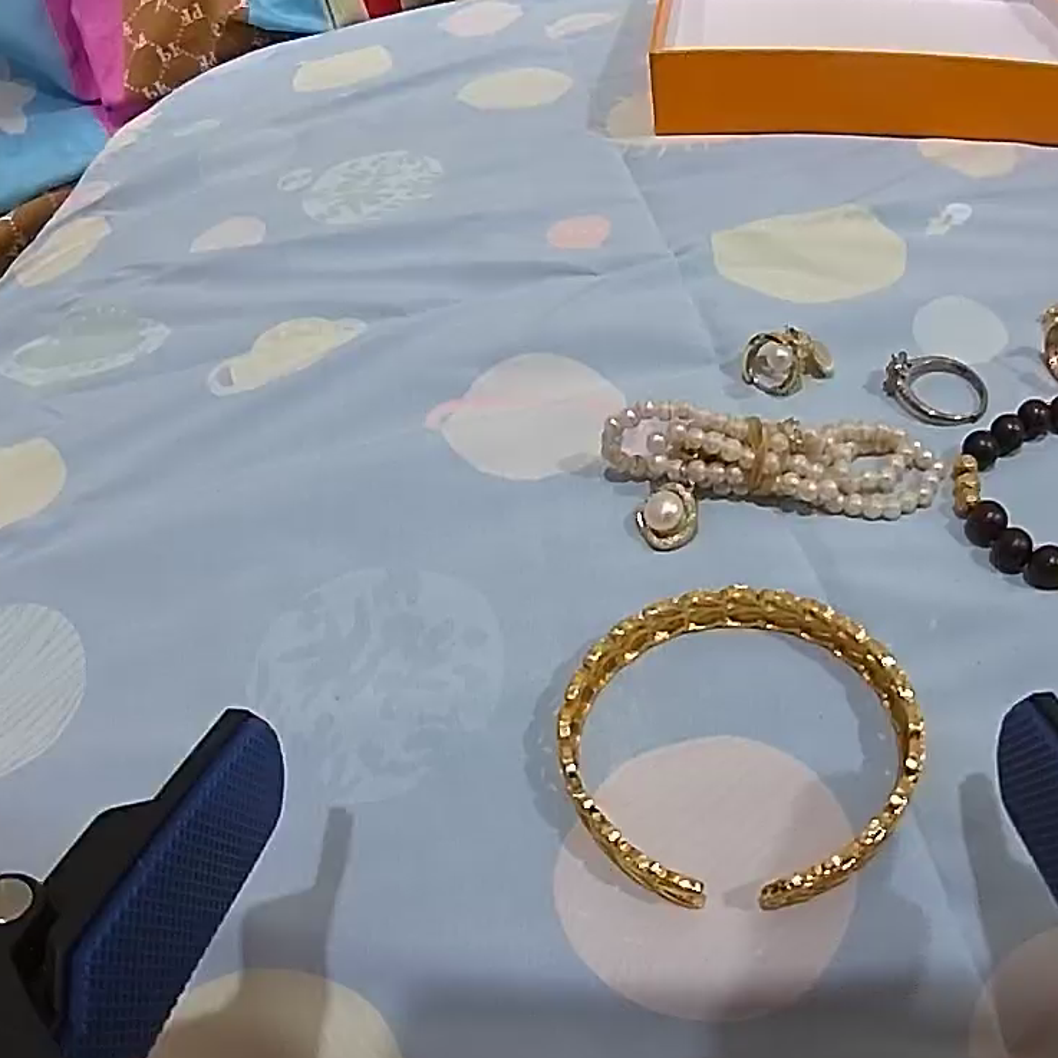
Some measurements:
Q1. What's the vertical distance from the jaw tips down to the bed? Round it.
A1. 2 centimetres.

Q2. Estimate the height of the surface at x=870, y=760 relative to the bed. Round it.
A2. 0 centimetres.

